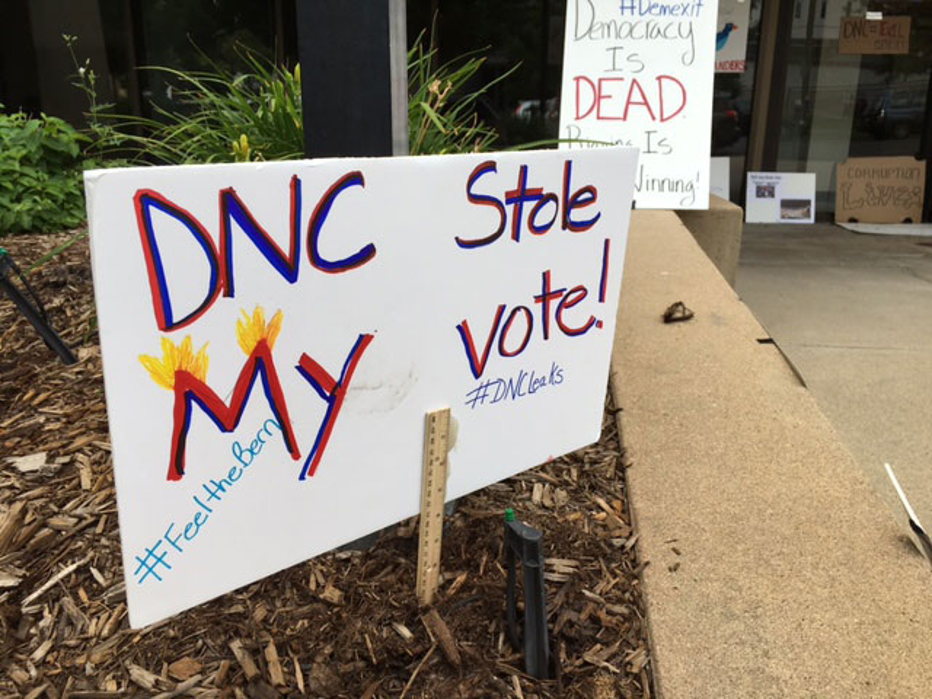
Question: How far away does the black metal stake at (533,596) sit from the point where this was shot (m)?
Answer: 1.310

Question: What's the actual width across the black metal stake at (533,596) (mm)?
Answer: 41

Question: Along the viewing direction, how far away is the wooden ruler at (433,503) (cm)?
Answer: 138.1

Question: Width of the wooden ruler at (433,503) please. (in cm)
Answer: 2.5

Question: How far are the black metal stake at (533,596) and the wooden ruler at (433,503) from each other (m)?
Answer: 0.158

